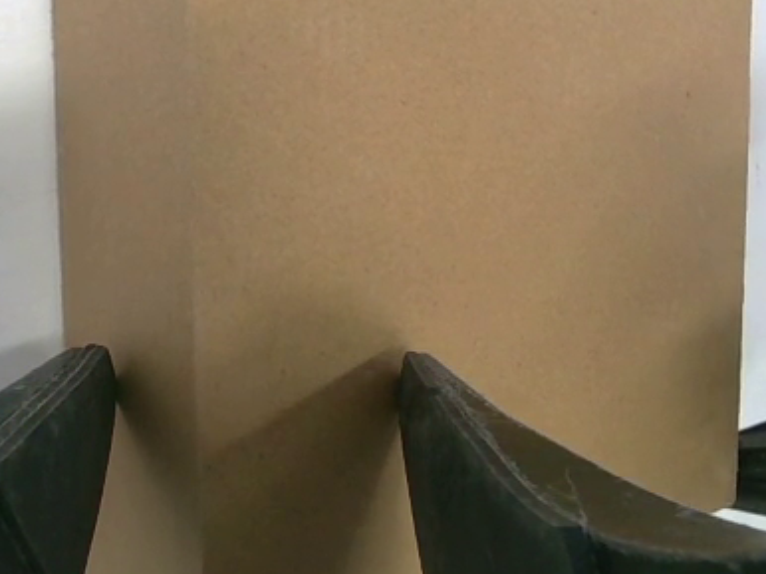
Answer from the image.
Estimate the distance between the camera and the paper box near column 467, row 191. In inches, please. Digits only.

6.2

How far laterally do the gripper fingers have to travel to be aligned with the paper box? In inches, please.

1.7 right

